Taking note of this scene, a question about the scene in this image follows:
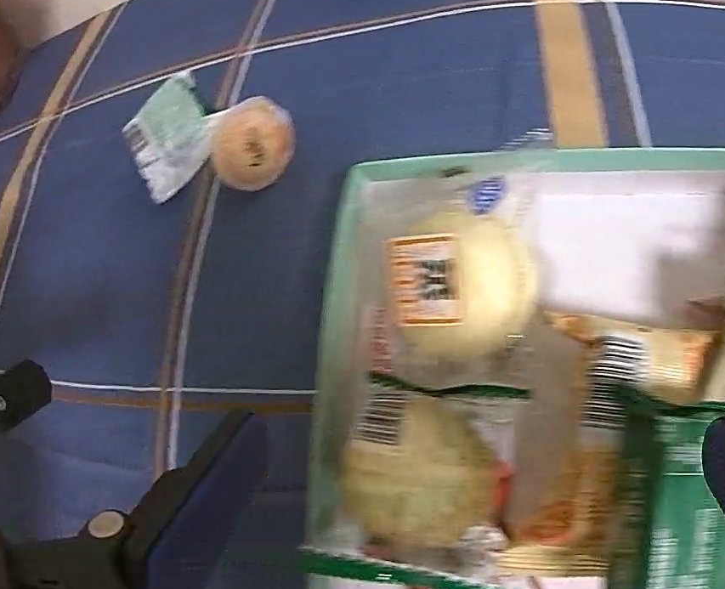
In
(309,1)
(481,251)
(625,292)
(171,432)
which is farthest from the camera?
(309,1)

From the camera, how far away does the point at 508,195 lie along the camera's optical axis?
172mm

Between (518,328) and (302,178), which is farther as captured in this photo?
(302,178)

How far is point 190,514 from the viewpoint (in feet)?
0.261

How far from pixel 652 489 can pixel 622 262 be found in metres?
0.114

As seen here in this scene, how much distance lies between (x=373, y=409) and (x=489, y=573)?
0.069m

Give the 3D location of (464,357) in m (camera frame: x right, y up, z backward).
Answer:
(0.035, -0.022, -0.177)

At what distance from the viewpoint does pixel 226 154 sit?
25.8cm

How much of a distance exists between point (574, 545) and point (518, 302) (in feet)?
0.278

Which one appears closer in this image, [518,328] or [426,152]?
[518,328]

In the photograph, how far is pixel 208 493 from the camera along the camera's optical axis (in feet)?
0.283

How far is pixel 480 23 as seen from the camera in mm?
278

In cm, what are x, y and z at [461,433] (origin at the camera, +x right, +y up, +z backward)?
(3.1, -4.6, -16.6)

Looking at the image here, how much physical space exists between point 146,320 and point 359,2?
244 mm

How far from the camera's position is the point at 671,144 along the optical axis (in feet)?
0.702

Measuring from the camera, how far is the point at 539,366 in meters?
0.174

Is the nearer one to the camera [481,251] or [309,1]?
[481,251]

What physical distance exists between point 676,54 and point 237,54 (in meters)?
0.284

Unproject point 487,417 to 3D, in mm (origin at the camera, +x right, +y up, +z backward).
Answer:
(41, -42, -170)

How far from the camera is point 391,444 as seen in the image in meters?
0.170

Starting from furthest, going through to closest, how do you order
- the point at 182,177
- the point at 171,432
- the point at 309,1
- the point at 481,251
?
the point at 309,1
the point at 182,177
the point at 171,432
the point at 481,251

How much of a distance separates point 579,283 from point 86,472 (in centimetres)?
27.3

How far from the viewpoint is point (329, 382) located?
7.77 inches
